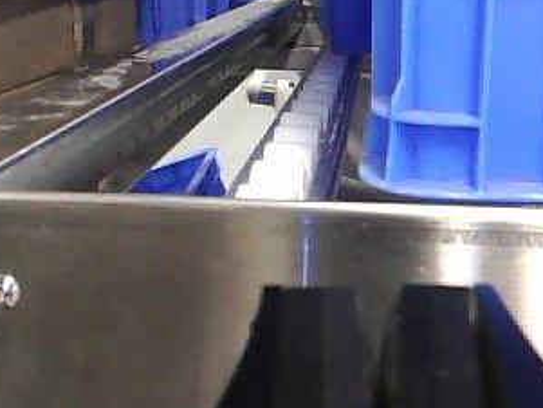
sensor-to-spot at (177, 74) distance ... 437 millimetres.
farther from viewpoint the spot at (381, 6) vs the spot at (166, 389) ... The spot at (381, 6).
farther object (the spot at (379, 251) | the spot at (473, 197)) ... The spot at (473, 197).
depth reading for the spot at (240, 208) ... 240 millimetres.
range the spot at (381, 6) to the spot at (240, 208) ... 97 millimetres.
